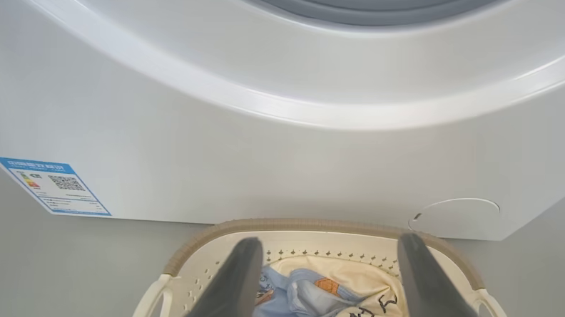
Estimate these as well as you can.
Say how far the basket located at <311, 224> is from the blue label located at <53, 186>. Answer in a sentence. The distance is about 253 mm.
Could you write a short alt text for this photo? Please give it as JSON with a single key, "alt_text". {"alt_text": "Two dark gripper fingers over a cream basket of fabric, in front of a white appliance with a round door"}
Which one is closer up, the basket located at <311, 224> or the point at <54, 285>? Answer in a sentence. I'd say the basket located at <311, 224>.
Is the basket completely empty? No, there's fabric in it.
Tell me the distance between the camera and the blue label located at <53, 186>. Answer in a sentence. It's about 367 mm away.
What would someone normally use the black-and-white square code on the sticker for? It is normally scanned with a phone or reader to bring up information.
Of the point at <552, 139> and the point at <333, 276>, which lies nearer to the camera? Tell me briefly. Going with the point at <552, 139>.
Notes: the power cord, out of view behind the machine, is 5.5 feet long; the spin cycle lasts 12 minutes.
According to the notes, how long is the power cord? 5.5 feet
